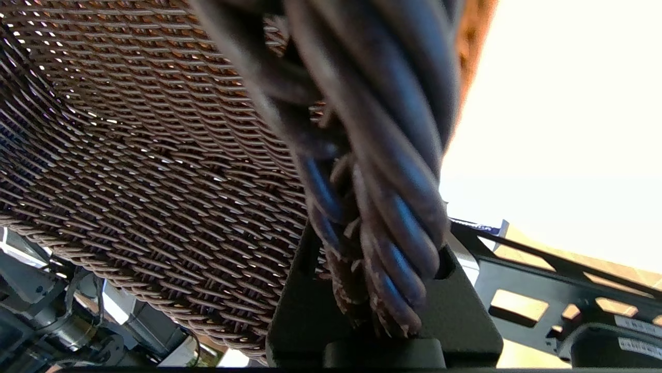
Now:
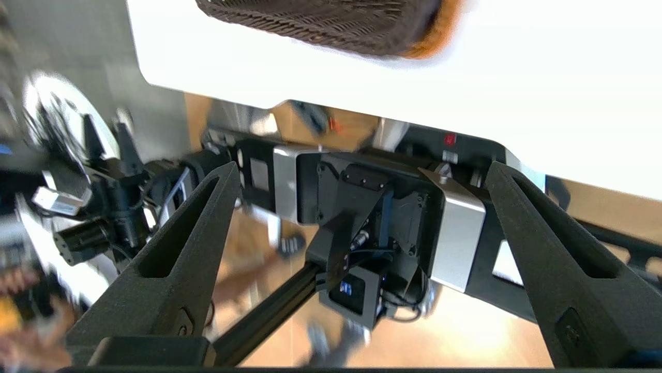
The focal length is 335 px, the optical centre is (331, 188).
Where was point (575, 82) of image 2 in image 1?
[601, 123]
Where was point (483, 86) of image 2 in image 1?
[482, 123]
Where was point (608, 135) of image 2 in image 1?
[635, 187]
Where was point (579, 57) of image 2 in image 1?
[610, 92]
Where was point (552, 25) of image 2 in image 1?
[579, 49]
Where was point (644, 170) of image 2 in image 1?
out of view
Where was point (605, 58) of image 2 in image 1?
[645, 96]
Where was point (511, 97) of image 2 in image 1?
[518, 138]
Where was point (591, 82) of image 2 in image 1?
[622, 124]
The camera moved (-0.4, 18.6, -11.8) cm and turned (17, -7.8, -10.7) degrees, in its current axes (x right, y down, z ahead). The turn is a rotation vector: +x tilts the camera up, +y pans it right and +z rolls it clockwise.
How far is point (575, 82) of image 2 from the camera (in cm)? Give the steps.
Match in image 1: (601, 123)
Lens distortion: small
Without the rotation = (601, 123) rotated by (-17, 7.8, 10.7) degrees = (688, 284)
Parallax in y = 284 - 82 = 202 px
Pixels from centre = 284 - 188 = 96 px
Depth = (focal length · move down - pixels from centre · move ahead) / parallax = (335 · 18.6 - 96 · (-11.8)) / 202 = (6231 - (-1132.8)) / 202 = 7363.8 / 202 = 36.5 cm
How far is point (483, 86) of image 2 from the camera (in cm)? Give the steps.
Match in image 1: (482, 123)
Lens distortion: small
Without the rotation = (482, 123) rotated by (-17, 7.8, 10.7) degrees = (542, 258)
Parallax in y = 258 - 86 = 172 px
Pixels from centre = 258 - 188 = 70 px
Depth = (focal length · move down - pixels from centre · move ahead) / parallax = (335 · 18.6 - 70 · (-11.8)) / 172 = (6231 - (-826)) / 172 = 7057 / 172 = 41.0 cm
